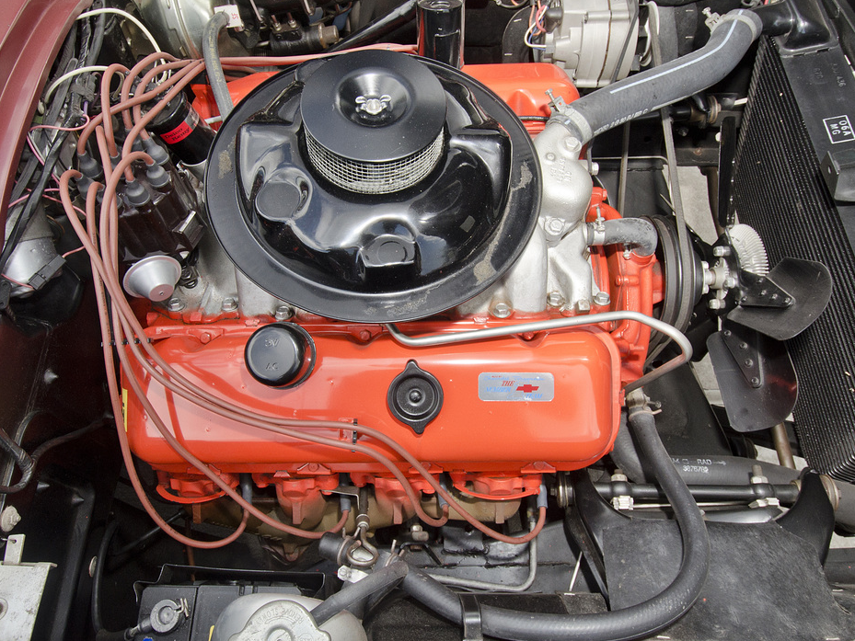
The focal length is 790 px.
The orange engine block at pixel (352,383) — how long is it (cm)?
58.8
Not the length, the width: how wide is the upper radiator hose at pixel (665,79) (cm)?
5.0
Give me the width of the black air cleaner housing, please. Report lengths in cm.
34.8
